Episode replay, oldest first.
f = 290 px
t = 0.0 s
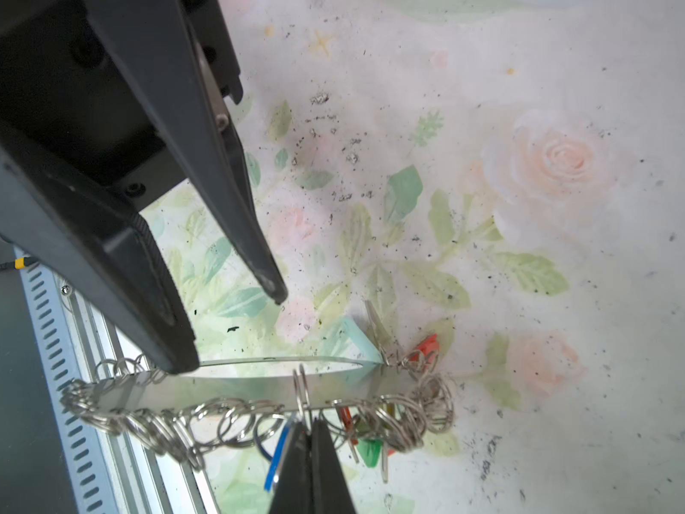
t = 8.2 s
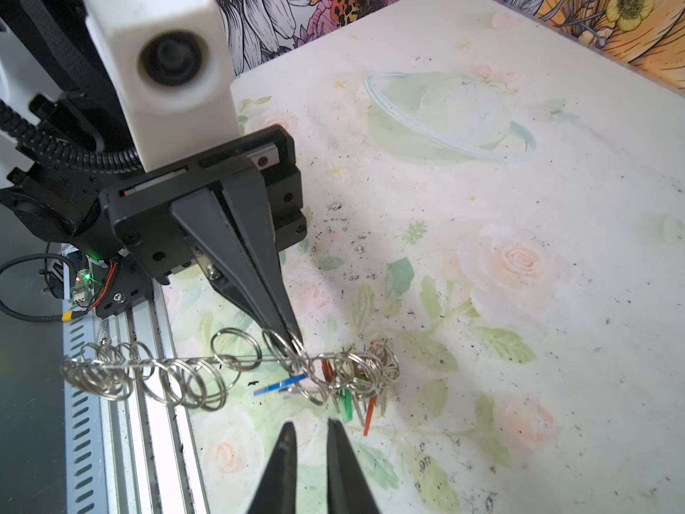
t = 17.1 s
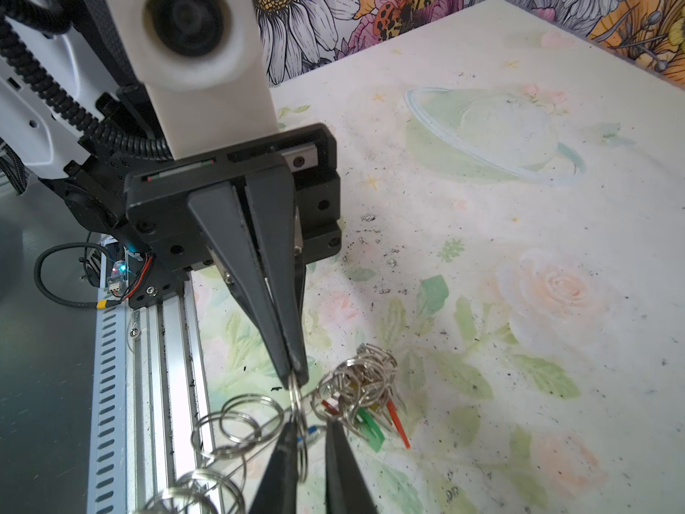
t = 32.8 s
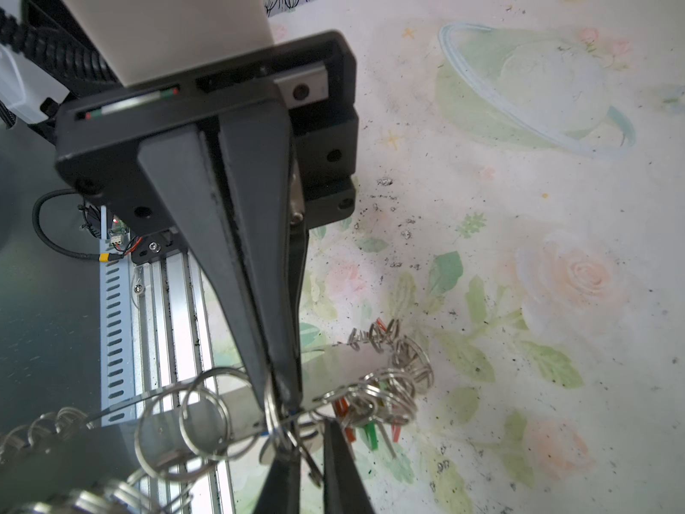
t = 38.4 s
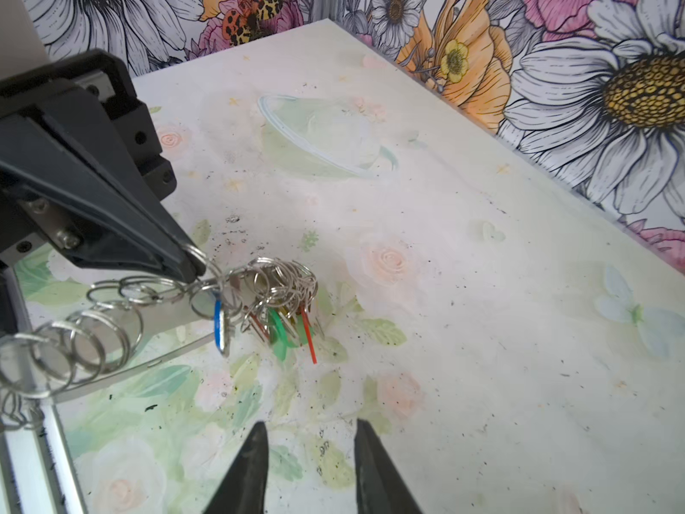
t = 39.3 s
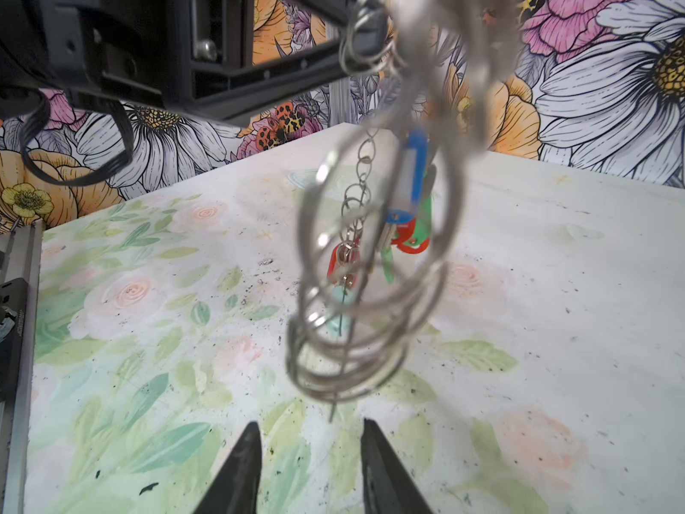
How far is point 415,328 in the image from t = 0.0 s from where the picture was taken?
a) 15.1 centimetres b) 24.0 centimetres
b

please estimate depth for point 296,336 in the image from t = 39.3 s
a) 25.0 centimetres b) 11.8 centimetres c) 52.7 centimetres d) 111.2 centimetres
a

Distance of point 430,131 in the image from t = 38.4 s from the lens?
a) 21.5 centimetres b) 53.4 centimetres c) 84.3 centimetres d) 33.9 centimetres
b

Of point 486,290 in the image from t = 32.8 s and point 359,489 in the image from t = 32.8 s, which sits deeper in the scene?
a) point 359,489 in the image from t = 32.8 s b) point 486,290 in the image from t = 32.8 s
b

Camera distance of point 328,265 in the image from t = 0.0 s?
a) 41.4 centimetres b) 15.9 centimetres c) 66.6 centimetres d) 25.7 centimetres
d

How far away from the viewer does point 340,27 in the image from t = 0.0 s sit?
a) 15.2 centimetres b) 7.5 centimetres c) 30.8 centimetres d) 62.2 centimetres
c

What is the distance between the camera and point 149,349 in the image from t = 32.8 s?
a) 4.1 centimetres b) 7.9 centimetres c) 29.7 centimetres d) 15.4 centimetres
c

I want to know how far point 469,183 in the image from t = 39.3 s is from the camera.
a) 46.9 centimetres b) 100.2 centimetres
a

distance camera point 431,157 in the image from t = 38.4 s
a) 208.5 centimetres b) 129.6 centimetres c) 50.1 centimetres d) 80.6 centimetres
c

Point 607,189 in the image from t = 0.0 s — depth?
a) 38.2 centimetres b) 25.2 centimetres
b

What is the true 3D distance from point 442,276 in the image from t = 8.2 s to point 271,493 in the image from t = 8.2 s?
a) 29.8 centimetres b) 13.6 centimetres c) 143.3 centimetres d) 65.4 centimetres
a

